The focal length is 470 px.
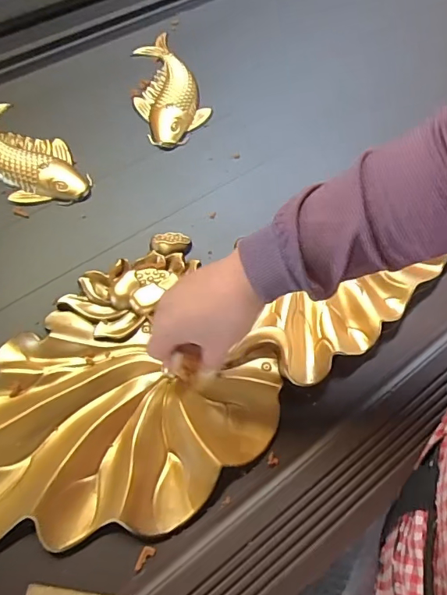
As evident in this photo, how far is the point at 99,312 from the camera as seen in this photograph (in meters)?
0.538

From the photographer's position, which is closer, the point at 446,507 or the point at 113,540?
the point at 446,507

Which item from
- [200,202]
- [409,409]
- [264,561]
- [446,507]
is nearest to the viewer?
[446,507]

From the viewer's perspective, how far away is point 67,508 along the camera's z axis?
437 mm

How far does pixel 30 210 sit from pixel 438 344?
53.3 cm

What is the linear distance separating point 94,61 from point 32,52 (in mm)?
106

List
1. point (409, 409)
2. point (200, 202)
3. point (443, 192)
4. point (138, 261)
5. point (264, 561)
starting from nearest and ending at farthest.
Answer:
point (443, 192), point (264, 561), point (409, 409), point (138, 261), point (200, 202)

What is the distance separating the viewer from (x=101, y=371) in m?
0.504

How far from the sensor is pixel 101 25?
0.807 m

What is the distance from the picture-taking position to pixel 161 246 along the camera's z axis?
576 mm

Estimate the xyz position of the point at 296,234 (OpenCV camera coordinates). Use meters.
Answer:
(0.058, -0.050, 0.367)

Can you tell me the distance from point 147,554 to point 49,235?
1.285 feet

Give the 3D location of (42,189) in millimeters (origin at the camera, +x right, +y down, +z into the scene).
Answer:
(-247, -148, 629)

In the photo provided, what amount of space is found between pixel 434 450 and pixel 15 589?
0.378m

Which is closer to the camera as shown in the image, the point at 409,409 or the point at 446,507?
the point at 446,507

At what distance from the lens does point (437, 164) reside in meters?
0.322

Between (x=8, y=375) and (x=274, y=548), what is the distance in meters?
0.315

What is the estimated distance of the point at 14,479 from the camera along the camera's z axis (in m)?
0.449

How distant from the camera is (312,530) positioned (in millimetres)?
426

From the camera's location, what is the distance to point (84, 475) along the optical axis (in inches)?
17.86

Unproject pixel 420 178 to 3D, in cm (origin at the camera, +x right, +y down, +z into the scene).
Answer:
(14.2, -8.5, 32.9)

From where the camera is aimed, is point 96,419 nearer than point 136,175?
Yes

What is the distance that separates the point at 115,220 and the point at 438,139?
41.3 centimetres
